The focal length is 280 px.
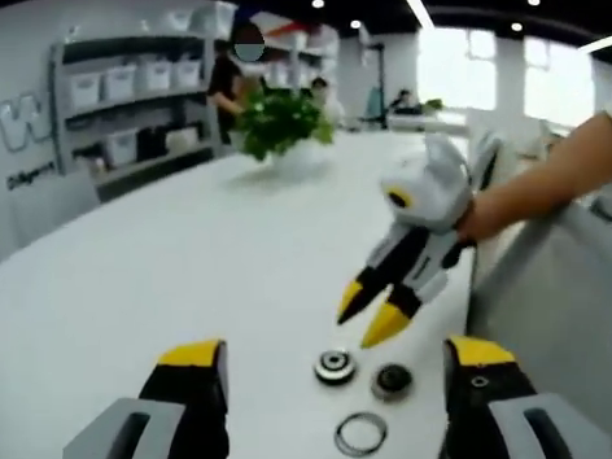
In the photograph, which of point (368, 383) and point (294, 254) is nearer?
point (368, 383)

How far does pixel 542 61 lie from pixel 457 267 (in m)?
5.247

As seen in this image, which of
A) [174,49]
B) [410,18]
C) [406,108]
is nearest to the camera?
[174,49]

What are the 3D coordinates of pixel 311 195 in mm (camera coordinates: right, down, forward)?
(16, -94, 751)

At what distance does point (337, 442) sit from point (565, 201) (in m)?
0.357

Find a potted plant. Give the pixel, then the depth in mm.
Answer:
(284, 123), 815 mm

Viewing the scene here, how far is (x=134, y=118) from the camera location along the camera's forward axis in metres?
2.084

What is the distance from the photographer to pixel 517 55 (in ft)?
9.566

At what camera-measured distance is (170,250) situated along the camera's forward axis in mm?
535

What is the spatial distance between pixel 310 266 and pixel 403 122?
3.219 meters

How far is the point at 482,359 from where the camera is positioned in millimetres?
76

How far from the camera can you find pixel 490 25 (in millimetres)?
2925

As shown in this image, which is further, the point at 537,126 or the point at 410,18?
the point at 410,18

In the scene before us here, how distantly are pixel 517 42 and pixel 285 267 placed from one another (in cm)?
537.1

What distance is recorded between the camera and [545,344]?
0.166 meters

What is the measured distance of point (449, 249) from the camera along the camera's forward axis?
22.0 cm

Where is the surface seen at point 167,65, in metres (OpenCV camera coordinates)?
(-1.161, -1.300, 1.753)

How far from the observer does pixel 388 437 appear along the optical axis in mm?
192
